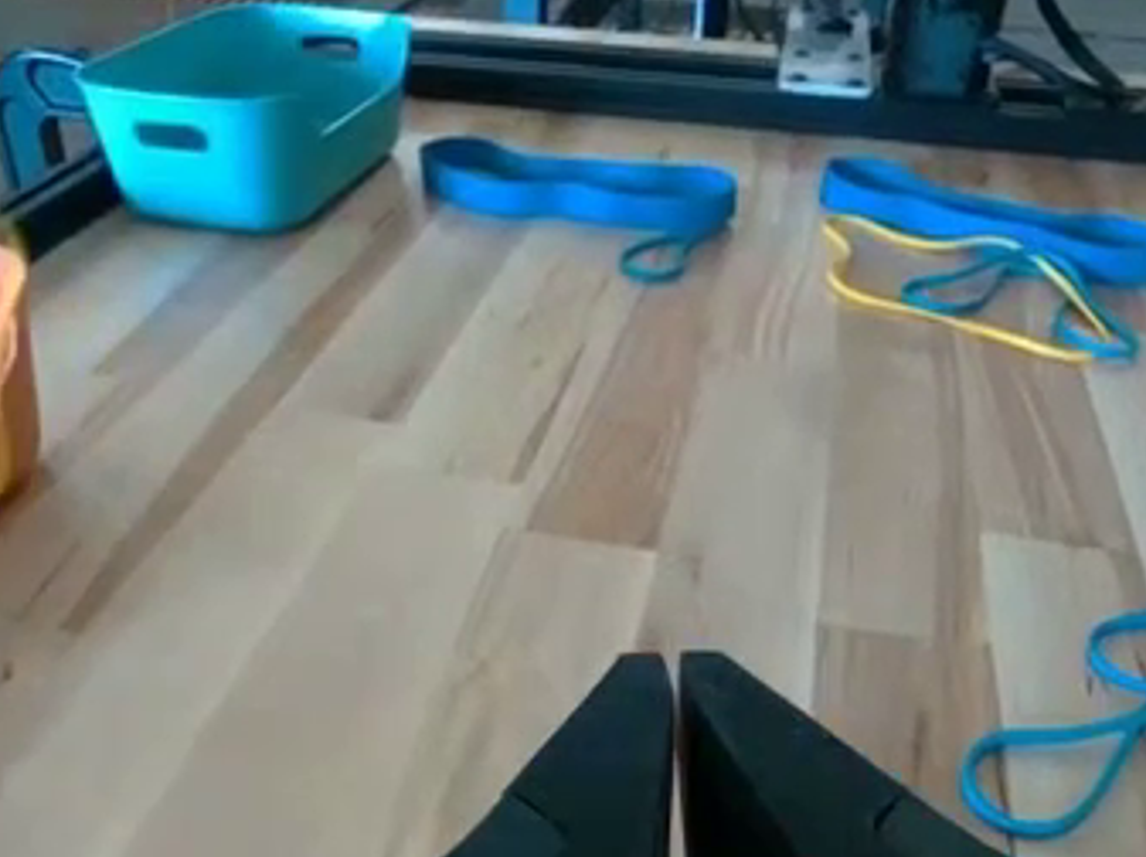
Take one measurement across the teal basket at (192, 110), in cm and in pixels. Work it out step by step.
True span: about 13.5 cm
Edge pixels: (93, 119), (396, 119)
Apparent span = 396 - 93 = 303 px
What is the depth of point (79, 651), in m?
0.266
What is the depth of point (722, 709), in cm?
9.1
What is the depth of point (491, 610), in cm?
28.2
